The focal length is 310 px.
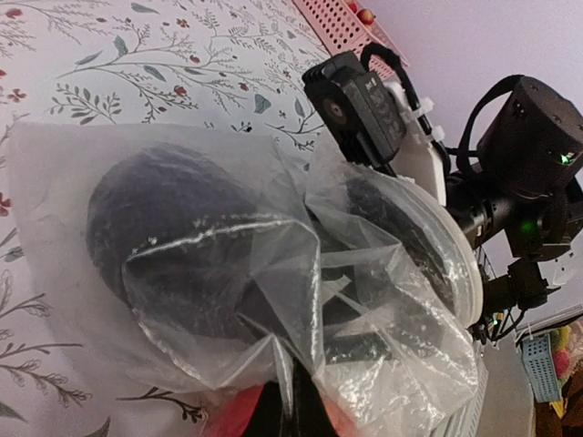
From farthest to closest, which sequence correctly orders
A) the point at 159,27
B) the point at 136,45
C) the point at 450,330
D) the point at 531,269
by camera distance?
the point at 531,269 > the point at 159,27 > the point at 136,45 > the point at 450,330

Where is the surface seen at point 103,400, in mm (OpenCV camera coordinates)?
(-86, 86, 108)

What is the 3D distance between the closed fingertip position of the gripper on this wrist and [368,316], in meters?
0.04

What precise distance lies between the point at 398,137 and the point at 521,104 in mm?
79

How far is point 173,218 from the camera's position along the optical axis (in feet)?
0.51

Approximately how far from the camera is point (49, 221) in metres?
0.13

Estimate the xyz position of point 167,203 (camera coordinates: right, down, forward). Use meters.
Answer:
(-0.066, -0.006, 0.159)

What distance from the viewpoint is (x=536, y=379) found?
1.923 ft

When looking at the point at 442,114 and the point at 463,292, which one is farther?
the point at 442,114

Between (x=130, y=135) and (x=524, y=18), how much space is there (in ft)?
2.46

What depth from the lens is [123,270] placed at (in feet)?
0.45

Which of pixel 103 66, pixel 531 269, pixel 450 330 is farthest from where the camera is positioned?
pixel 531 269

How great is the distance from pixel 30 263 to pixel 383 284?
6.32 inches

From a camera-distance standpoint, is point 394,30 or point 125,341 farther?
point 394,30

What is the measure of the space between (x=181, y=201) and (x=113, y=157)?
0.06 metres

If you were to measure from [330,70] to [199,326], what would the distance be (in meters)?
0.13

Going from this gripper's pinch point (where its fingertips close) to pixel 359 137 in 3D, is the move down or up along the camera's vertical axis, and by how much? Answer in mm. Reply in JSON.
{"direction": "up", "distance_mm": 86}

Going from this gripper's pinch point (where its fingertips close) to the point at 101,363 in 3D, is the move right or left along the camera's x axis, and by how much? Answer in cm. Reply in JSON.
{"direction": "left", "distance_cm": 8.8}

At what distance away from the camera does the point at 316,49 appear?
0.47m

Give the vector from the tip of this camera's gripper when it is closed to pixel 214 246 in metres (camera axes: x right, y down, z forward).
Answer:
(-0.038, -0.035, 0.061)

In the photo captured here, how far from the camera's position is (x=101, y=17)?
0.655ft

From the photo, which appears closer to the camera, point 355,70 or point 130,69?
point 355,70

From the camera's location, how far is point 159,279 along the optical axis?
141 mm

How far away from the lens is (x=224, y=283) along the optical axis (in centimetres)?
14.6

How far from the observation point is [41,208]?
12.6 centimetres

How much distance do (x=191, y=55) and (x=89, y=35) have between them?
99 mm

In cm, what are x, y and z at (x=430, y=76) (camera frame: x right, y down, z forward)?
(32.3, -31.2, 61.0)
